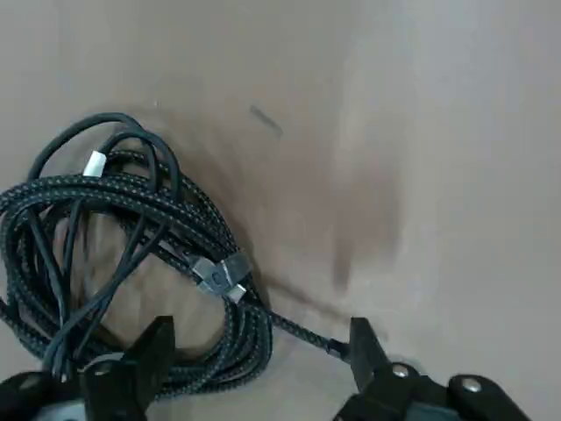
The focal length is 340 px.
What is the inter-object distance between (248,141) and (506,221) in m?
0.130

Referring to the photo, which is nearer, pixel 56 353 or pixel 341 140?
pixel 341 140

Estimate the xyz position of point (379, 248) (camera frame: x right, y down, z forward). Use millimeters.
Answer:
(49, 17, 172)

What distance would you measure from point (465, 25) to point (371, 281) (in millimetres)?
125

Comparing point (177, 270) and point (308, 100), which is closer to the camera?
point (308, 100)

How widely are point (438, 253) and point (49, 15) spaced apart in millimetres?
228

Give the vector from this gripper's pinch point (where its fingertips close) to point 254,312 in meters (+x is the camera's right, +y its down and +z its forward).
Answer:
(-0.006, -0.001, 0.017)

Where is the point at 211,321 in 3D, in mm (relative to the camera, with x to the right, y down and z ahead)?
(-40, 61, 194)

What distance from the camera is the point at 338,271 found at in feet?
0.582

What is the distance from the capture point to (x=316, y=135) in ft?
0.540

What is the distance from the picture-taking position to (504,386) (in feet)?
0.586

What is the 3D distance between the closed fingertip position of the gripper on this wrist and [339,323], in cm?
4.9

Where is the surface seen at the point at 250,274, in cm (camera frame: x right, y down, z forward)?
(-1.7, 3.1, 17.8)

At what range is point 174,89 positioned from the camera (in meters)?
0.169

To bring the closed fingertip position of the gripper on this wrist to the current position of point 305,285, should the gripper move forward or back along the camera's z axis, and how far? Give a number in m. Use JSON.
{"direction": "forward", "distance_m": 0.025}

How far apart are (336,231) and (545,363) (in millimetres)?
127

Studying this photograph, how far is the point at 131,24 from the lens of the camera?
0.165 metres

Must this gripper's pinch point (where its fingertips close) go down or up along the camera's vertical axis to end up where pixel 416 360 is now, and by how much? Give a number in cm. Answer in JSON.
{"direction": "down", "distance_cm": 2.8}

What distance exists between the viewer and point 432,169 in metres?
0.161

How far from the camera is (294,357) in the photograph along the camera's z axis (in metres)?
0.192

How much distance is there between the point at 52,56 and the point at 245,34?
10.2 cm

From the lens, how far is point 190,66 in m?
0.165

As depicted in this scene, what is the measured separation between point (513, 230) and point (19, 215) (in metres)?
0.247

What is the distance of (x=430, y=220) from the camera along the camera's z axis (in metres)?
0.166

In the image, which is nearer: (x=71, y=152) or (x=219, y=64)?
(x=219, y=64)
